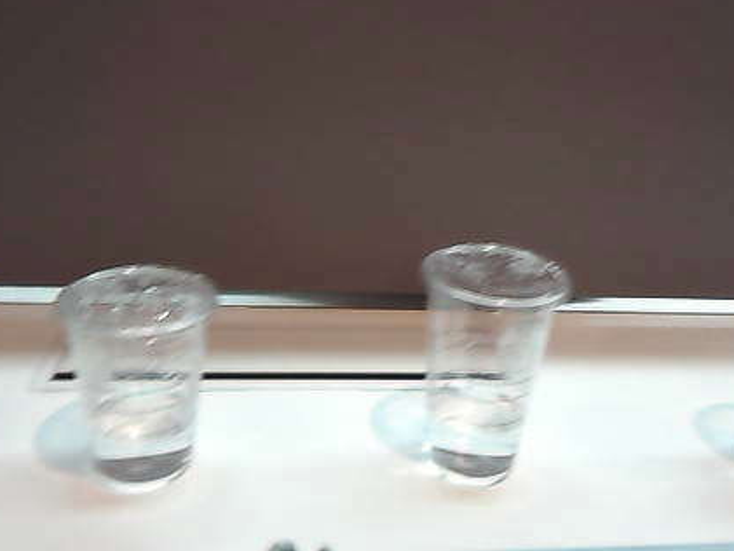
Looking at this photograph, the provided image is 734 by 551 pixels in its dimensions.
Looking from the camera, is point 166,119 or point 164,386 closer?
point 164,386

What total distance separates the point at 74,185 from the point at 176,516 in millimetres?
335

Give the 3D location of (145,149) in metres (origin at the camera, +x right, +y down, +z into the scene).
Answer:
(-0.192, -0.110, 0.690)

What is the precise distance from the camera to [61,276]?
73.6 centimetres

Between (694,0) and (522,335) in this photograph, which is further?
(694,0)

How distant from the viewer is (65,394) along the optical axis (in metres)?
0.616

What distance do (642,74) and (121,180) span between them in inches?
18.59

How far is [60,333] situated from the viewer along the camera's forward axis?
70.4 centimetres

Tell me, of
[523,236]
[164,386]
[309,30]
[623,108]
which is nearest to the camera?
[164,386]

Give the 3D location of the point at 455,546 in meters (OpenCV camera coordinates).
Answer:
(0.054, 0.166, 0.487)

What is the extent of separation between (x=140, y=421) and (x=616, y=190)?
48.5 centimetres

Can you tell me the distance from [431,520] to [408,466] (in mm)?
56

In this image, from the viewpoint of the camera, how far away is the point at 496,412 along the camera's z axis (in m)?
0.516

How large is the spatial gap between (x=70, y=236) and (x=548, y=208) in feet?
1.450

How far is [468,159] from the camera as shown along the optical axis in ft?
2.367

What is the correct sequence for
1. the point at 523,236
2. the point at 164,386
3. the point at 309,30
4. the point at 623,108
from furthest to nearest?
the point at 523,236
the point at 623,108
the point at 309,30
the point at 164,386

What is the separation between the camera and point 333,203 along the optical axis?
72.8cm

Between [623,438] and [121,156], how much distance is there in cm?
47.7

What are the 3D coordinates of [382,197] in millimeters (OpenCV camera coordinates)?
(15, -72, 731)

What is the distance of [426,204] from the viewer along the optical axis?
0.737 metres

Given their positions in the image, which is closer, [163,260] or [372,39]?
[372,39]

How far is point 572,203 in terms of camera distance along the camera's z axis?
75.0 centimetres

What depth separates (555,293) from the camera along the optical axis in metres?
0.492
